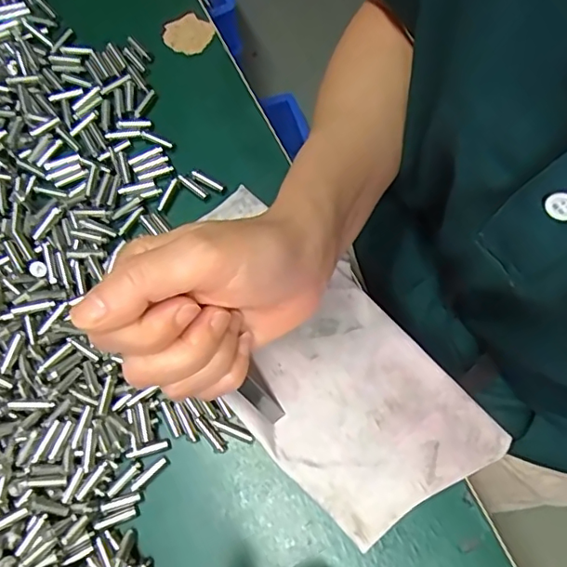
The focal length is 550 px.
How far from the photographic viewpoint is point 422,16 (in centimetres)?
26.3

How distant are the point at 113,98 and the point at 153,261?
0.18m

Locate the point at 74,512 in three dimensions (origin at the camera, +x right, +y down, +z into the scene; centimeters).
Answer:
(-10.1, 11.1, 26.5)

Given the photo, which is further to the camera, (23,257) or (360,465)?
(23,257)

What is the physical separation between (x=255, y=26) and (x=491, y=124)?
4.490ft

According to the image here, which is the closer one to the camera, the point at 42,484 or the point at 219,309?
the point at 219,309

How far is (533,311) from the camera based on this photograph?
232 millimetres

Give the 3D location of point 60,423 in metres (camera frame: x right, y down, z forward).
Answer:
(-0.107, 0.067, 0.263)

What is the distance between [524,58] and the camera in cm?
18.0

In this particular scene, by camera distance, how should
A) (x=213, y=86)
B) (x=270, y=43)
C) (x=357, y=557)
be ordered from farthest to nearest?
(x=270, y=43), (x=213, y=86), (x=357, y=557)

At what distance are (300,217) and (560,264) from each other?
10.2 cm

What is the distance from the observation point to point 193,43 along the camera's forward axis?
343 millimetres

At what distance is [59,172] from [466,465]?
0.27 m

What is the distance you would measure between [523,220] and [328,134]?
0.12m

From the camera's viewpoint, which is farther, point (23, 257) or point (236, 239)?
point (23, 257)

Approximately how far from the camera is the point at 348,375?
0.910ft

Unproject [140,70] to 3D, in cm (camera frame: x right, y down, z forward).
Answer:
(-8.8, -13.2, 33.8)

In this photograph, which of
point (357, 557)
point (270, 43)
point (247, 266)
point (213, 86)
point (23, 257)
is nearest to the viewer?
point (247, 266)

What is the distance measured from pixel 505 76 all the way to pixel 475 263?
0.305 feet

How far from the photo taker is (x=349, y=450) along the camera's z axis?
10.53 inches

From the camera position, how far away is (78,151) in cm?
31.9

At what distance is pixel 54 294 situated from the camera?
0.949 ft

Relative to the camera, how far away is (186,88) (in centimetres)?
33.5
